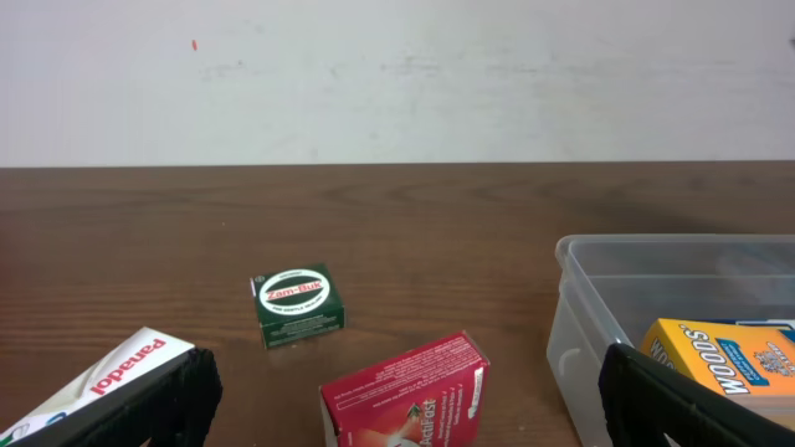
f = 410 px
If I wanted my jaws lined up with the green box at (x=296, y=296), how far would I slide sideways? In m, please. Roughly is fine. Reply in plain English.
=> The left/right gap between the gripper fingers and the green box at (x=296, y=296) measures 0.08 meters to the left.
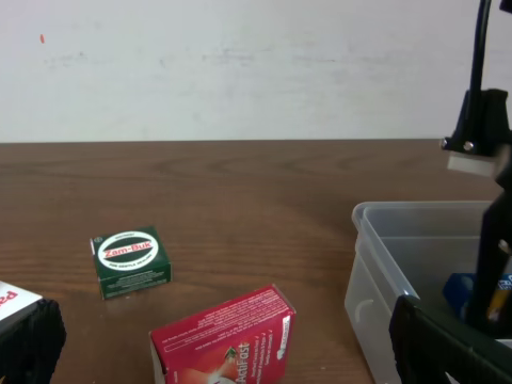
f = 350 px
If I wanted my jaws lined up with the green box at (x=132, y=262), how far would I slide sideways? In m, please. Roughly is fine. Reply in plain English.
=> The left/right gap between the gripper fingers and the green box at (x=132, y=262) measures 0.08 meters to the left.
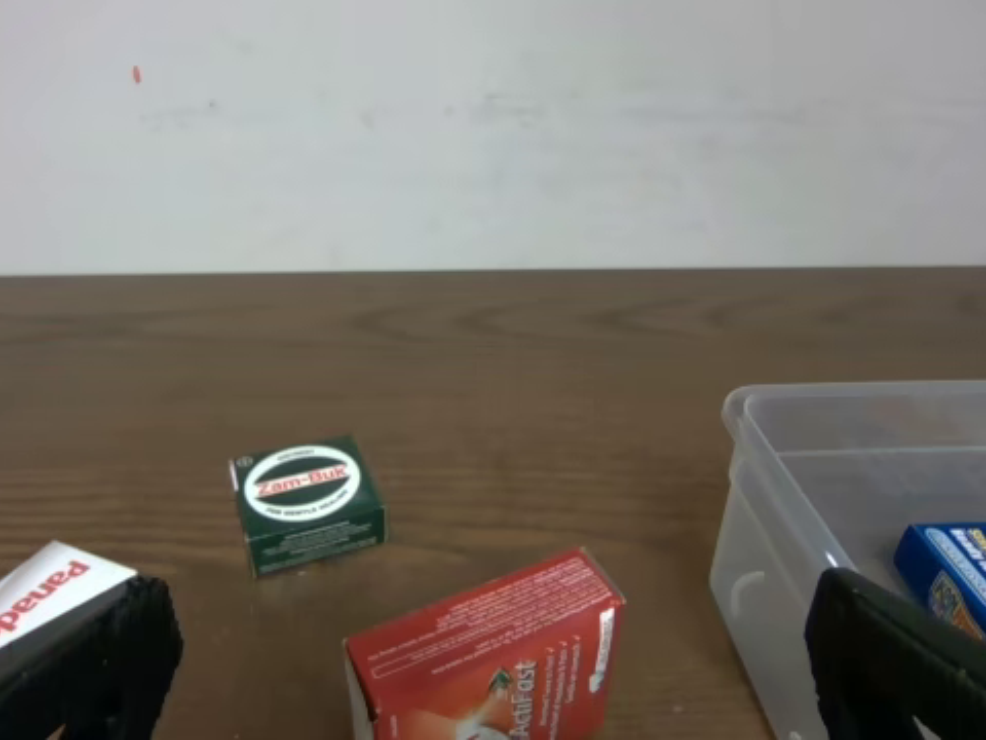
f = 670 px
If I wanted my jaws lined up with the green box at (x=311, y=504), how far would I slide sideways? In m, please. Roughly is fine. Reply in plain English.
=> The left/right gap between the gripper fingers and the green box at (x=311, y=504) measures 0.08 meters to the left.
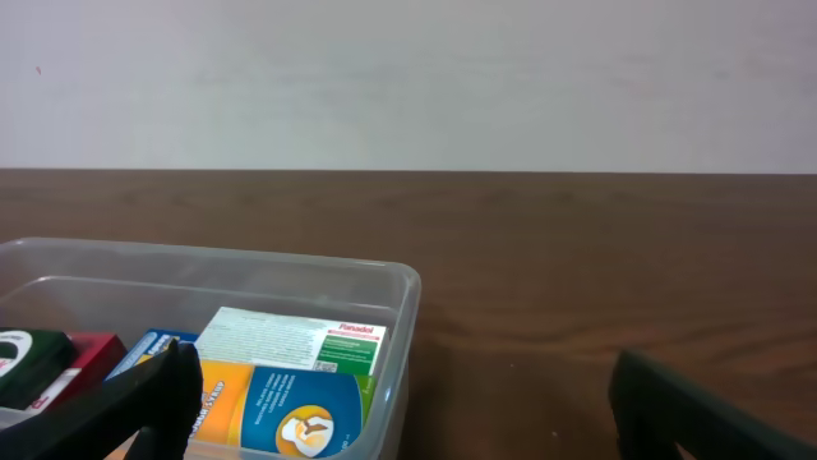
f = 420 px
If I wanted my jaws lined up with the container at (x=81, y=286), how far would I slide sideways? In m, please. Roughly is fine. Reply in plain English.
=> The left/right gap between the gripper fingers and the container at (x=81, y=286) measures 0.25 meters to the left.
